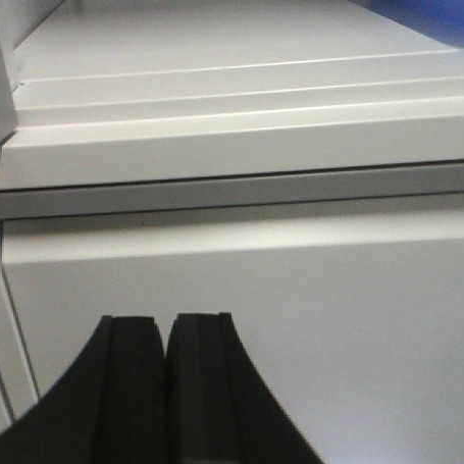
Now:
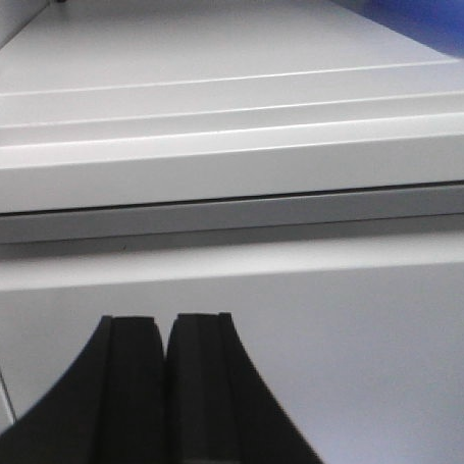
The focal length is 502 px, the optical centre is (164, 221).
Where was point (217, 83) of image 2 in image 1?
[230, 70]
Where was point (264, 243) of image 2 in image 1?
[273, 219]
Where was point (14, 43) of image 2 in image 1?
[37, 33]
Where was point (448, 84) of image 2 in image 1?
[447, 70]
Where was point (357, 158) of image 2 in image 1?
[360, 137]
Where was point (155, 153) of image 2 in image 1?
[172, 132]
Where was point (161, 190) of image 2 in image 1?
[178, 167]
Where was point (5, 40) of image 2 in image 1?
[29, 31]
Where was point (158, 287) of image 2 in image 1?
[173, 260]
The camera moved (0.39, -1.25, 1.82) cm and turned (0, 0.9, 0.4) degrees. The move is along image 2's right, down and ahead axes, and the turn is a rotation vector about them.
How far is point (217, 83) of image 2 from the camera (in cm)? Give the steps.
In image 1: (230, 70)
Lens distortion: small
Without the rotation = (230, 70) rotated by (0, -0.9, -0.4) degrees = (221, 70)
Shift in y = 70 - 83 = -13 px
Pixels from centre = 70 - 221 = -151 px
Depth = (focal length × move down - pixels from centre × move ahead) / shift = (502 × (-1.25) - (-151) × 1.82) / (-13) = (-627.5 - (-274.82)) / (-13) = -352.68 / (-13) = 27.1 cm
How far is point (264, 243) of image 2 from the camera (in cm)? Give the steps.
In image 1: (273, 219)
Lens distortion: small
Without the rotation = (273, 219) rotated by (0, -0.9, -0.4) degrees = (265, 218)
Shift in y = 218 - 243 = -25 px
Pixels from centre = 218 - 221 = -3 px
Depth = (focal length × move down - pixels from centre × move ahead) / shift = (502 × (-1.25) - (-3) × 1.82) / (-25) = (-627.5 - (-5.46)) / (-25) = -622.04 / (-25) = 24.9 cm
